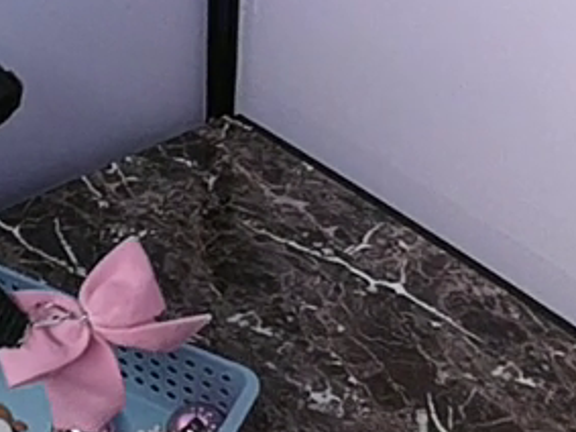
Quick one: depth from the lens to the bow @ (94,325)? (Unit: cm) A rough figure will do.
From the viewpoint of this photo, the bow @ (94,325) is 31 cm away.
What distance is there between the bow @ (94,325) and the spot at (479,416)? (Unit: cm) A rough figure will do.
The real-world distance between the bow @ (94,325) and the spot at (479,416) is approximately 39 cm.
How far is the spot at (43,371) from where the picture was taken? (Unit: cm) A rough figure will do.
The estimated depth of the spot at (43,371) from the camera is 30 cm.
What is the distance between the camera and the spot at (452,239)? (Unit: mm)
In this image, the depth of the spot at (452,239) is roughly 783 mm.
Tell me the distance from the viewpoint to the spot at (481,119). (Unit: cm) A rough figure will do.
Looking through the camera, the spot at (481,119) is about 69 cm away.
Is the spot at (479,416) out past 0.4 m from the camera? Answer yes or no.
yes
